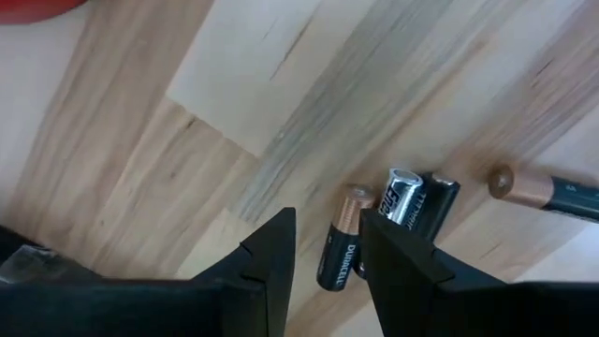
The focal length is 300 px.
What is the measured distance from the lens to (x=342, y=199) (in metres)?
0.124

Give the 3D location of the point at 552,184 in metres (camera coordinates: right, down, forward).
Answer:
(0.093, 0.005, 0.112)

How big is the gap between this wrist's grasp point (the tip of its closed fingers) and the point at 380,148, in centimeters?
3.6

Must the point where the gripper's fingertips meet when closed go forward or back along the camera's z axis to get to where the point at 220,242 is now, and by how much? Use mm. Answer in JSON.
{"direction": "forward", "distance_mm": 34}

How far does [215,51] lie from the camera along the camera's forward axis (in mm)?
107

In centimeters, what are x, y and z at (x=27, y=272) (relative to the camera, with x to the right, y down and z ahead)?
(-12.5, 4.6, 13.6)

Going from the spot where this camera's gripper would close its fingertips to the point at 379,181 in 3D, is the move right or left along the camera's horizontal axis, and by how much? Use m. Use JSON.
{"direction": "right", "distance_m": 0.022}

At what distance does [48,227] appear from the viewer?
0.473 ft

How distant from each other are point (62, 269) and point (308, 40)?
0.511 ft

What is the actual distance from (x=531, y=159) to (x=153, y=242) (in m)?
0.169

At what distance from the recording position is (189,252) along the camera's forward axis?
0.481ft

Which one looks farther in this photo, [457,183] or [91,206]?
[91,206]

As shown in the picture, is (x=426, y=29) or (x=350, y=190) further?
(x=350, y=190)

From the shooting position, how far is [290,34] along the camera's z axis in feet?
0.339

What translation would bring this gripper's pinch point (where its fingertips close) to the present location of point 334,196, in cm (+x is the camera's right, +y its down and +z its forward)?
(0.4, -0.9, 2.0)

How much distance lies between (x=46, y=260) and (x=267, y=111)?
13.1 centimetres

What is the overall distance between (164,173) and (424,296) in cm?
11.0

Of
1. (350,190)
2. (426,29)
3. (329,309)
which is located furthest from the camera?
(329,309)

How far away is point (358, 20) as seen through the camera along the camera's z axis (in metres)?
0.101

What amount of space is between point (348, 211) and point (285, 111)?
46mm

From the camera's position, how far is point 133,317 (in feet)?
0.119

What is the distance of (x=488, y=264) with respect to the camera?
0.465ft

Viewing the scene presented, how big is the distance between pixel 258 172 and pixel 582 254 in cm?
15.1

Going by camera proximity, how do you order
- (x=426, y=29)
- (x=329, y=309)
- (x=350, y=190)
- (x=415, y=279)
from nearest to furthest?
(x=415, y=279)
(x=426, y=29)
(x=350, y=190)
(x=329, y=309)

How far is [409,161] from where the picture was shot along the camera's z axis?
0.398 ft

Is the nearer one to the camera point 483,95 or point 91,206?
point 483,95

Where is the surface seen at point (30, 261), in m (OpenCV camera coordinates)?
(-0.127, 0.042, 0.140)
